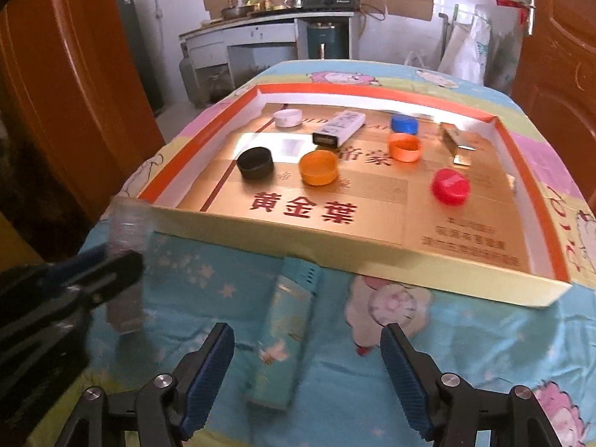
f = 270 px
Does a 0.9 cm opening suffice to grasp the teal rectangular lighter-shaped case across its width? No
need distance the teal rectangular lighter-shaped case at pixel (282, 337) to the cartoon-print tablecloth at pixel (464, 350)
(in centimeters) 9.7
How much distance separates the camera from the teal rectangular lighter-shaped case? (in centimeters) 12.4
